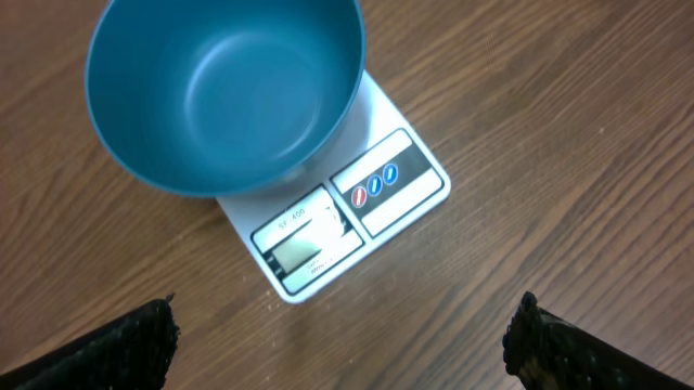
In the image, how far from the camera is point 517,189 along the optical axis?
0.269 metres

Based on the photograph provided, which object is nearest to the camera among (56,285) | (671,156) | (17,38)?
(671,156)

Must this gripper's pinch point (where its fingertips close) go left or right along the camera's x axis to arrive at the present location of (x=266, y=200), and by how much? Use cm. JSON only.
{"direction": "left", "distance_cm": 6.1}

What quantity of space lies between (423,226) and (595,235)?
0.125 meters

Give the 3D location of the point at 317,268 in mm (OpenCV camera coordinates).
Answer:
(-23, 53, 258)

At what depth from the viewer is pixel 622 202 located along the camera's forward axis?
259 mm

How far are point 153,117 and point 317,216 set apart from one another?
133 millimetres

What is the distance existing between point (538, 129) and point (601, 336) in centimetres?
15.7

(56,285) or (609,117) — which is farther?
(56,285)

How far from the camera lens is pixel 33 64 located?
34.0 centimetres

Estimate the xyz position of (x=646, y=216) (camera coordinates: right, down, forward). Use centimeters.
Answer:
(21.9, 1.5, 25.5)

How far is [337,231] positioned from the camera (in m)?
0.260

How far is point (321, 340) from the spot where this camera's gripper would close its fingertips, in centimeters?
18.4

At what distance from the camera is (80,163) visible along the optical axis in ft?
1.026

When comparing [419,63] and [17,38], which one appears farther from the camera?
[17,38]

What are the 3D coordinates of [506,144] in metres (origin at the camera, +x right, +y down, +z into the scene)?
(0.124, -0.040, 0.276)

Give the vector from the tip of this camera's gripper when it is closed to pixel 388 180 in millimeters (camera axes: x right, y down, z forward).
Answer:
(31, -45, 167)

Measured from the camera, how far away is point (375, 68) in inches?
11.81

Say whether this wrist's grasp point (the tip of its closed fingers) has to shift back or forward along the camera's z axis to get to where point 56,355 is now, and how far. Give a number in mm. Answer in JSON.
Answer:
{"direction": "back", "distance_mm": 32}

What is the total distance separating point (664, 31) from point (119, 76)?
407 millimetres

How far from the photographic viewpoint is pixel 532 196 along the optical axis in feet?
0.875

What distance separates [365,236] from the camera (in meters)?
0.259

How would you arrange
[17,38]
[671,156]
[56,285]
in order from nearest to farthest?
[671,156], [56,285], [17,38]

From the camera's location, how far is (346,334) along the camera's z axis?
0.262 metres

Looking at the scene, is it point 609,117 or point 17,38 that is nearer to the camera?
point 609,117

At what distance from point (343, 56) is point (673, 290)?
28.2 centimetres

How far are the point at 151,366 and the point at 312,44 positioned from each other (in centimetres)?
23.4
